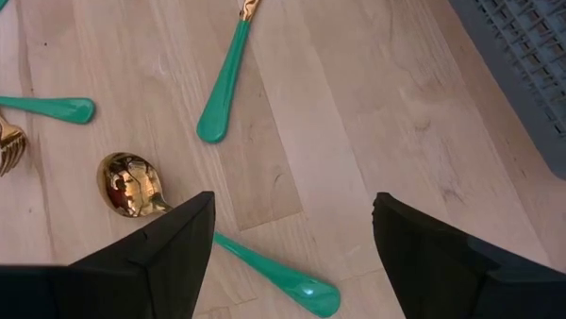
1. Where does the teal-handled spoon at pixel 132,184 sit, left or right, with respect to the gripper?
Left
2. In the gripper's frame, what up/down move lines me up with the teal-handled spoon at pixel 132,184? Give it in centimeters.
Down: 4.4 centimeters
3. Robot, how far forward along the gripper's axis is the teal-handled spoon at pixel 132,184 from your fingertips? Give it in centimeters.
10.0 centimeters
